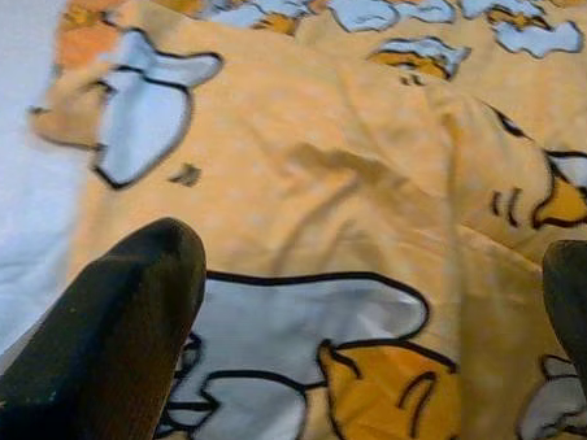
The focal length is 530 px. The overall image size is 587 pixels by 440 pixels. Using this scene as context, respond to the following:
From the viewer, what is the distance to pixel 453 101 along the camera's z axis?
41.6 centimetres

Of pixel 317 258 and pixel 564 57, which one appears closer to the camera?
pixel 317 258

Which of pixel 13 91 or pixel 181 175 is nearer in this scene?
pixel 181 175

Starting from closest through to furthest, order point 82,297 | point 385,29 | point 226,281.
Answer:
point 82,297
point 226,281
point 385,29

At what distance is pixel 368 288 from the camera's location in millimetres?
382

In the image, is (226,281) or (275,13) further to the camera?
(275,13)

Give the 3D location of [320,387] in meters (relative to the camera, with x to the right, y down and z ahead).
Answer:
(0.020, 0.126, 0.395)

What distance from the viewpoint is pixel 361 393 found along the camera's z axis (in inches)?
15.35

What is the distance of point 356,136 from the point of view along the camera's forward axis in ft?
1.290

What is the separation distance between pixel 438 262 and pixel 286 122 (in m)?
0.158

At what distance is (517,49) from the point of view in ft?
1.874

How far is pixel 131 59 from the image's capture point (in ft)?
1.490

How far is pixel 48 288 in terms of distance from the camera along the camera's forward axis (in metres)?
0.373

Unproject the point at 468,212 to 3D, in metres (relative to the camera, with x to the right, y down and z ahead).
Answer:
(0.134, -0.006, 0.393)

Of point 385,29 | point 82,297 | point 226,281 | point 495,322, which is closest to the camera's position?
point 82,297

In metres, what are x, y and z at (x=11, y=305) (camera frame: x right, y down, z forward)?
(-0.189, 0.057, 0.366)

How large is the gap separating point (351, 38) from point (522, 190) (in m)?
0.310

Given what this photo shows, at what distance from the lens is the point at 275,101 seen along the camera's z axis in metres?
0.418

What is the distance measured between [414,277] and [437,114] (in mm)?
132

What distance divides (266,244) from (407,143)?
0.132 metres

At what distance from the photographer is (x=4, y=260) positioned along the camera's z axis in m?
0.382

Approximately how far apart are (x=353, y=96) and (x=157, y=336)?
1.177 ft

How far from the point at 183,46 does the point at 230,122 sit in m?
0.108
